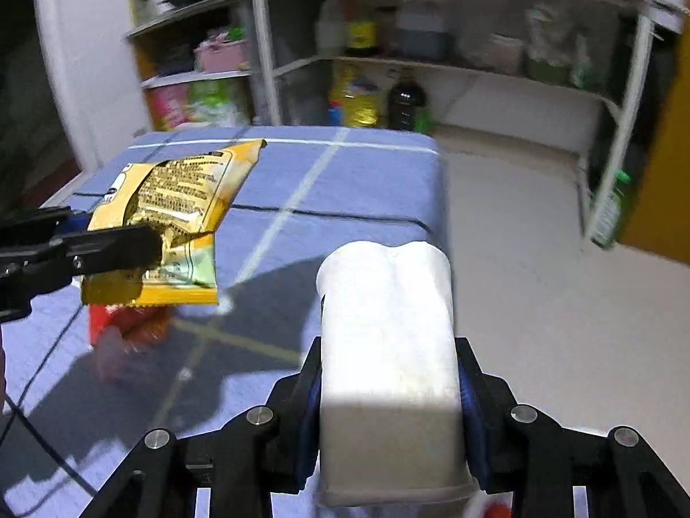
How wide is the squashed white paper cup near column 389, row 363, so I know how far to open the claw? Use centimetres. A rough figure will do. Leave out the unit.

4

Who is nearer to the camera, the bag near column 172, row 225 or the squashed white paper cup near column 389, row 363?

squashed white paper cup

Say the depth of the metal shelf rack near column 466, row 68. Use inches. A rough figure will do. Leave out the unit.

37

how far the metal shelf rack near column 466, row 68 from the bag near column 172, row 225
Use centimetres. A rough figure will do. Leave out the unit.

105

